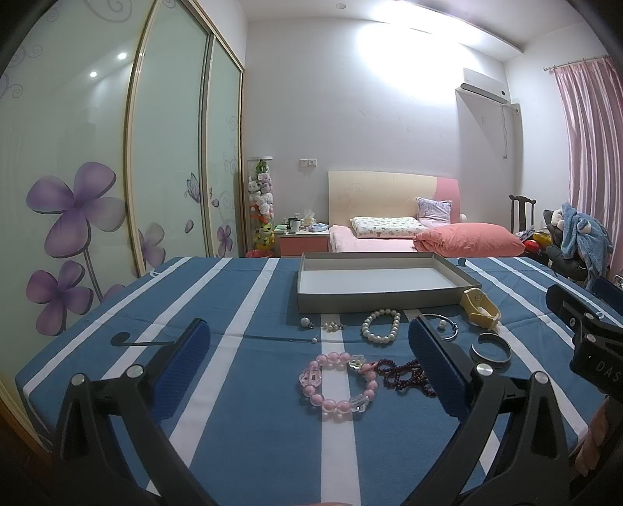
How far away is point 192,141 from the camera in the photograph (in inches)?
51.77

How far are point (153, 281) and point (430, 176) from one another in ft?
8.63

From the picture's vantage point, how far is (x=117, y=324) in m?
0.29

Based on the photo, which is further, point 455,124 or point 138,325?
point 455,124

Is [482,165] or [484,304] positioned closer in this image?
[484,304]

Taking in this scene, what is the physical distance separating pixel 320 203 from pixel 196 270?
1.99 metres

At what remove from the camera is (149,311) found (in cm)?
34.1

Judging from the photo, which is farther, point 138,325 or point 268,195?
point 268,195

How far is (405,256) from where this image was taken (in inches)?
21.39

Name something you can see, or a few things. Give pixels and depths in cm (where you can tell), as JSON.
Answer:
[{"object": "pink bead bracelet", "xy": [337, 385]}, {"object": "empty grey tray", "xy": [373, 301], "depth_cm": 34.9}, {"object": "thin silver bangle", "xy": [447, 325]}, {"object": "yellow watch", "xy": [480, 307]}, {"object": "dark red bead string", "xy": [405, 375]}, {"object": "white pearl bracelet", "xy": [381, 325]}]

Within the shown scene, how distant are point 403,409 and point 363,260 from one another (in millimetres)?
387

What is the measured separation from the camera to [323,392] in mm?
211

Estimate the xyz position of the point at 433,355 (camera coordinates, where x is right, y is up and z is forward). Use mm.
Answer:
(48, -40, 78)

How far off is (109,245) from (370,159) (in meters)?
2.31

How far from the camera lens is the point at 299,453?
0.14 meters

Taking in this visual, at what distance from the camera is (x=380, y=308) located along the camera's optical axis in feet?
1.16

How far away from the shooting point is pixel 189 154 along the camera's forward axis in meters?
1.31

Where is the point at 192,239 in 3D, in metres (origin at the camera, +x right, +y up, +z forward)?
(-0.774, 0.094, 1.425)
